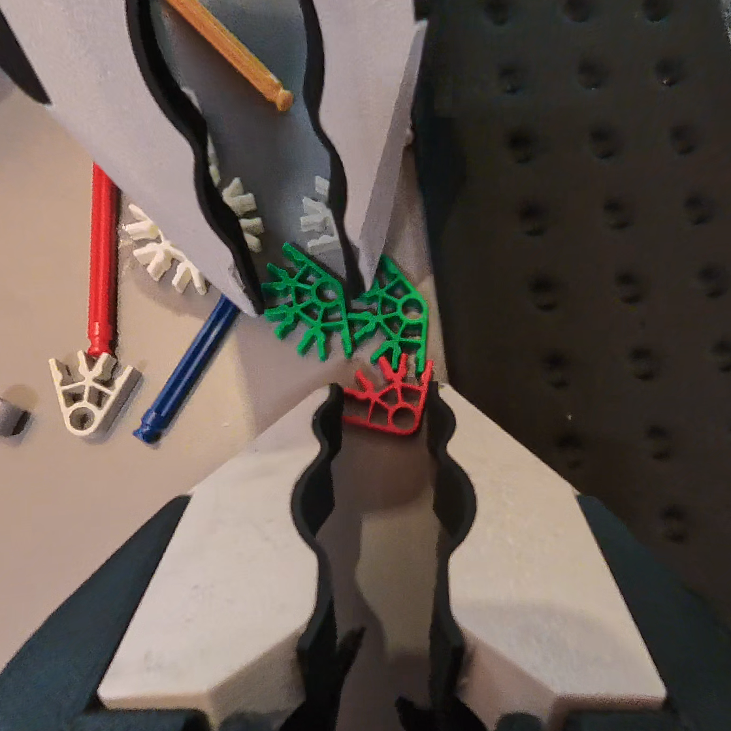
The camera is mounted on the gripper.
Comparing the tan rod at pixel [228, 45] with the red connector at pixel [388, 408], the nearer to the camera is the red connector.
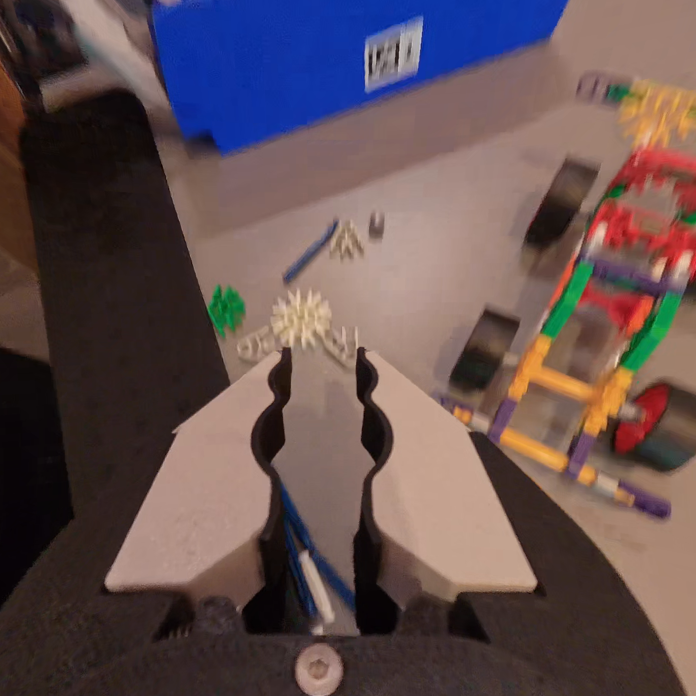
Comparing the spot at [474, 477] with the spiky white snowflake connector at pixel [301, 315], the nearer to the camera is the spot at [474, 477].
